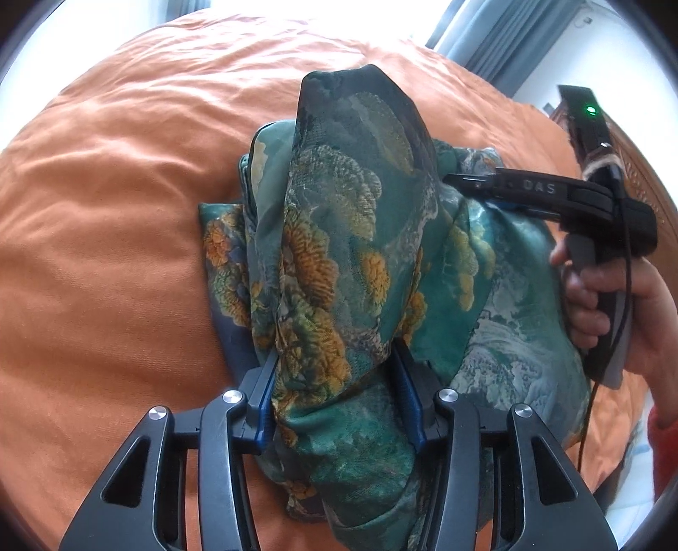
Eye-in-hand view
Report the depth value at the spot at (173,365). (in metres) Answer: The spot at (173,365) sits about 0.110 metres away.
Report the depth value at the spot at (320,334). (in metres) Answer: The spot at (320,334) sits about 0.083 metres away.
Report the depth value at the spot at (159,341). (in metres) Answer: The spot at (159,341) sits about 0.111 metres away.
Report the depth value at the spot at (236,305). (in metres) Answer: The spot at (236,305) sits about 0.121 metres away.
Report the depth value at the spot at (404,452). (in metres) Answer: The spot at (404,452) sits about 0.080 metres away.
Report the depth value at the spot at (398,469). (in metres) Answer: The spot at (398,469) sits about 0.077 metres away.
